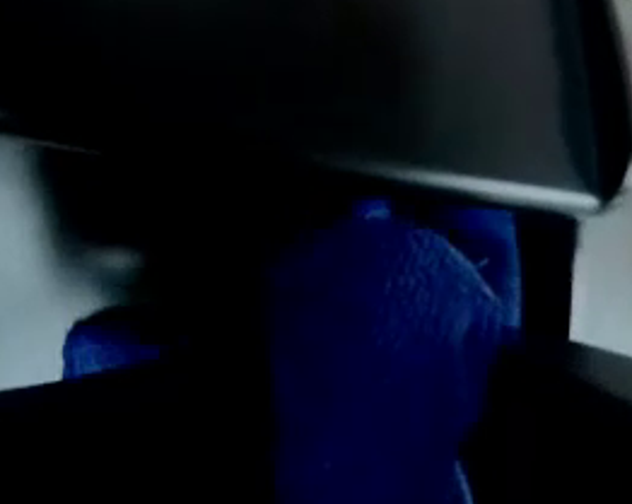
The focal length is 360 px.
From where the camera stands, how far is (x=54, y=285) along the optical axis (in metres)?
0.111

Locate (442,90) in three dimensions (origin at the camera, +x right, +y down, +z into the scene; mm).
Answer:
(25, -31, 64)

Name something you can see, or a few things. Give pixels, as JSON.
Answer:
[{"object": "blue cloth", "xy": [372, 401]}]

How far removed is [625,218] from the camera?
0.690 ft

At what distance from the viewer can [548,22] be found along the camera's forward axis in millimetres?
72

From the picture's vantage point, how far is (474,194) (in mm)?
85

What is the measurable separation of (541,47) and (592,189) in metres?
0.041

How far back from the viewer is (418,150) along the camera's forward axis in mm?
72

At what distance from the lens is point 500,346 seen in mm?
77

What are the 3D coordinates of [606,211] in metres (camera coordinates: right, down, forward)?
(0.082, -0.007, 0.084)

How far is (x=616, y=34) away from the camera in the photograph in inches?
2.71

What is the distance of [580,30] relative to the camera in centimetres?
7.6
